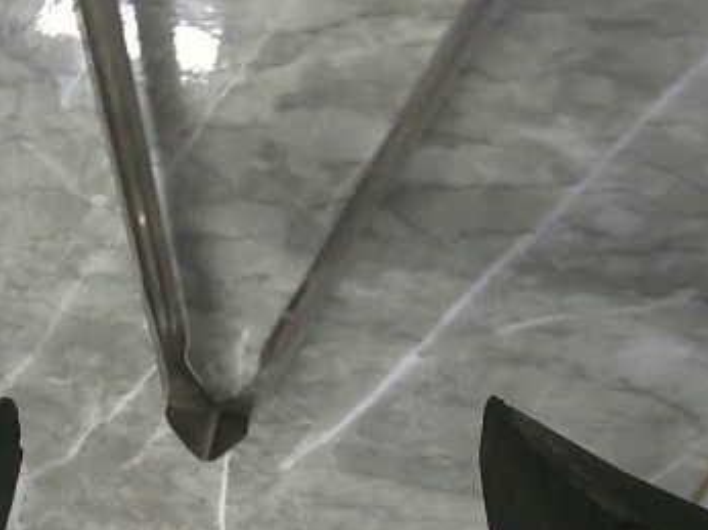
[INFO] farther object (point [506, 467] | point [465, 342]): point [465, 342]
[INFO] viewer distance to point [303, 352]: 0.214 m
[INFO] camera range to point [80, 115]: 0.188 m
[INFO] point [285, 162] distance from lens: 0.189 m
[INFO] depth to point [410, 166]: 0.187 m
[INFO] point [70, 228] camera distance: 0.203 m
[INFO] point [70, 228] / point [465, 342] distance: 0.105 m
